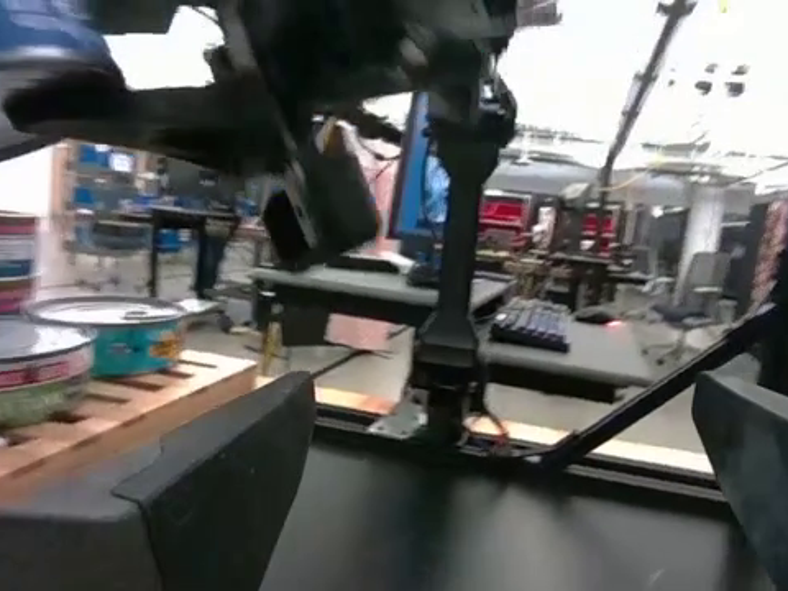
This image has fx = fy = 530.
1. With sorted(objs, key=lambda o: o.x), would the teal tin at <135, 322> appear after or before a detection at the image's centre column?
Before.
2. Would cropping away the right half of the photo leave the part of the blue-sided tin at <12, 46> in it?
Yes.
